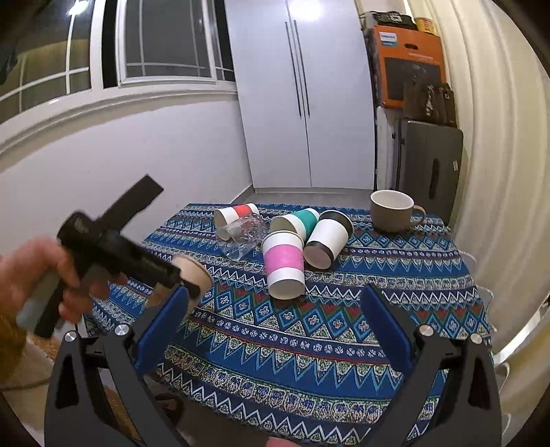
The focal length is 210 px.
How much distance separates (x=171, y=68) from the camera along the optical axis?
0.83m

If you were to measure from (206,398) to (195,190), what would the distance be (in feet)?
3.74

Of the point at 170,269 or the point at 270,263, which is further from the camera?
the point at 270,263

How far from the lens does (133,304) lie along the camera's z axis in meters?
0.33

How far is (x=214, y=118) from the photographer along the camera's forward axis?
1.24 metres

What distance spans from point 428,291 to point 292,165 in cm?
147.2

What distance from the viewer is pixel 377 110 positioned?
1145 millimetres

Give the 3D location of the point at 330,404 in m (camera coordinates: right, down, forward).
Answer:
(0.063, 0.193, 0.165)

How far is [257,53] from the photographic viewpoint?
1.17 m

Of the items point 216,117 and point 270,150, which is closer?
point 216,117

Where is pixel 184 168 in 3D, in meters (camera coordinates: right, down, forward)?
(-0.486, -0.333, 1.064)

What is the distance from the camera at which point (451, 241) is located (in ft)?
1.11

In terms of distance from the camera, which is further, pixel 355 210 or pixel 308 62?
pixel 308 62

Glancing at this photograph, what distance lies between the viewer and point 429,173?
0.83 m

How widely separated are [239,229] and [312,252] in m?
0.14

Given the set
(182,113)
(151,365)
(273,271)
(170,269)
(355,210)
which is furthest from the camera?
(182,113)

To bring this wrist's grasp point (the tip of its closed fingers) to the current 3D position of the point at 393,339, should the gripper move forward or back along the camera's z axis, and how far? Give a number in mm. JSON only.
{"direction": "back", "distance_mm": 58}

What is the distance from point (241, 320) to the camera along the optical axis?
28.9cm

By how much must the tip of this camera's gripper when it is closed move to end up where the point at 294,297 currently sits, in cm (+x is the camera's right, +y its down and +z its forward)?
(3.2, 6.8, 18.0)

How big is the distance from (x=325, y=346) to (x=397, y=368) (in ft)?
0.64

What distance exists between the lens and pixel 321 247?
1.086 ft

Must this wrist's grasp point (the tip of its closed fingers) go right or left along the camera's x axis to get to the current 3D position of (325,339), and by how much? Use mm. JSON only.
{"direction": "right", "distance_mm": 68}

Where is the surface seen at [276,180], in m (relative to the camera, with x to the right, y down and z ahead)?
(0.029, -0.401, 1.717)

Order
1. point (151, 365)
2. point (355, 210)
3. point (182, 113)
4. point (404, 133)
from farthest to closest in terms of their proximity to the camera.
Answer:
point (182, 113) > point (404, 133) > point (355, 210) > point (151, 365)

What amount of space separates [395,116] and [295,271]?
120.0cm

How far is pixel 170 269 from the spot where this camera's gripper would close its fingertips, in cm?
11.0

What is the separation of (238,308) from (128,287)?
0.876ft
